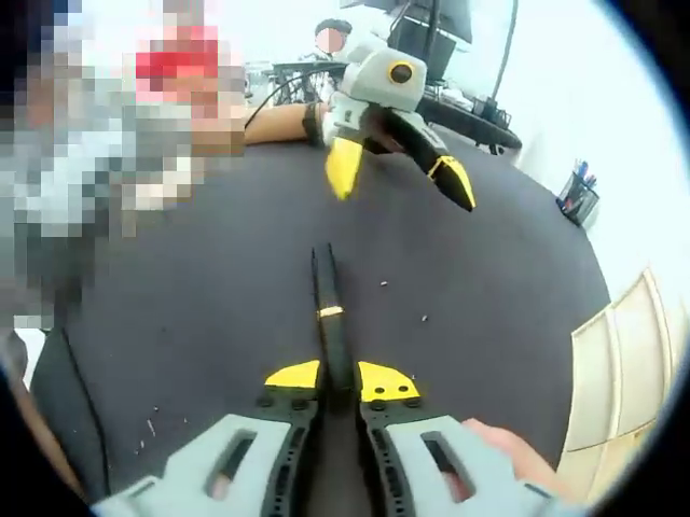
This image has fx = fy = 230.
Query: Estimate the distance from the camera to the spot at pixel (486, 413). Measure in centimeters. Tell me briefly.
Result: 10 cm or so.
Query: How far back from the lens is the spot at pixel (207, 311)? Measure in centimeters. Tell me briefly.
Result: It's about 13 cm away.
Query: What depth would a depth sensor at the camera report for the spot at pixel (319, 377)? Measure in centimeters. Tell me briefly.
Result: Close to 9 cm.
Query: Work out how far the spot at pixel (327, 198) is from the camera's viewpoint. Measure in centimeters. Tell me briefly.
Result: Somewhere near 22 cm.
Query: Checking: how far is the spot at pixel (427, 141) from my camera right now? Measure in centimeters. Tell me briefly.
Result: The depth is 18 cm.
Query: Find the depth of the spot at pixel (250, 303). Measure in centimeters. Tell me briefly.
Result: Depth: 14 cm.
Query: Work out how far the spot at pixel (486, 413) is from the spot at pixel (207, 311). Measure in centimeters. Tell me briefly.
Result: Roughly 20 cm in a straight line.
